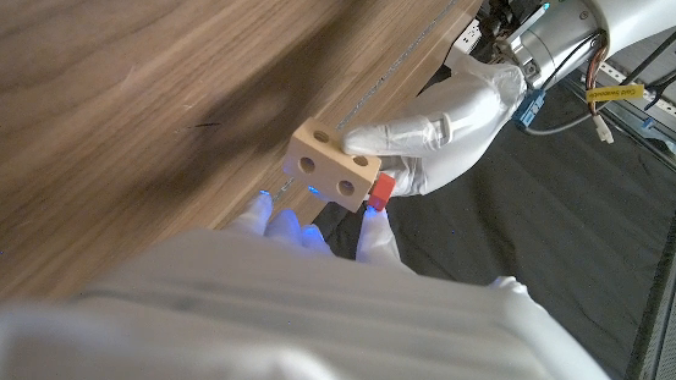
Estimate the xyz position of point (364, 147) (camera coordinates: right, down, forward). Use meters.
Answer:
(0.020, -0.028, 0.196)

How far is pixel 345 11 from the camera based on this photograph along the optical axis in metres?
0.290

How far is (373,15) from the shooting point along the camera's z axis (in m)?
0.340

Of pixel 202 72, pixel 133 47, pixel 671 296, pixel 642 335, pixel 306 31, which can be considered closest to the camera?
pixel 133 47

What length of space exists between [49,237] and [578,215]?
1.031 m

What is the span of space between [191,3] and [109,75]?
0.058 meters

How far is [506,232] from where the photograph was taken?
2.319 feet

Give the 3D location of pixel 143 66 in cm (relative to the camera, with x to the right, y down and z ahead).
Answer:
(-11.0, -6.4, 16.5)

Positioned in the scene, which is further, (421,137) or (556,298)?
(556,298)

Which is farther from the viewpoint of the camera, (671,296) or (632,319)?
(671,296)

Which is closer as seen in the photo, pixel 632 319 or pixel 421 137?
pixel 421 137

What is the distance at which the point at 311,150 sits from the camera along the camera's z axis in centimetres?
17.6

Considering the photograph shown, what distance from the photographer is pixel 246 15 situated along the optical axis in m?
0.200

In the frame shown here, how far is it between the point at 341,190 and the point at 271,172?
0.618 ft

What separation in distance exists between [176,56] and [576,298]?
918 mm

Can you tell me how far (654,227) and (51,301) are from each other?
1242 millimetres

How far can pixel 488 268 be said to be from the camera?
0.670m

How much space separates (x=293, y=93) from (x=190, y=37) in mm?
129

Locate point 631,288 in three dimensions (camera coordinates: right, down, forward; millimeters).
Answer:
(781, 243, 666)

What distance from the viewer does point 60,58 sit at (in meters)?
0.135

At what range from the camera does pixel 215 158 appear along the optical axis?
0.256 metres

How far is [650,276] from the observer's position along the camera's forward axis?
68.0 cm

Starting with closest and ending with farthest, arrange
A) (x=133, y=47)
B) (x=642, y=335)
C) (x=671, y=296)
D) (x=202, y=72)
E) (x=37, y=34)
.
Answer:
1. (x=37, y=34)
2. (x=133, y=47)
3. (x=202, y=72)
4. (x=642, y=335)
5. (x=671, y=296)
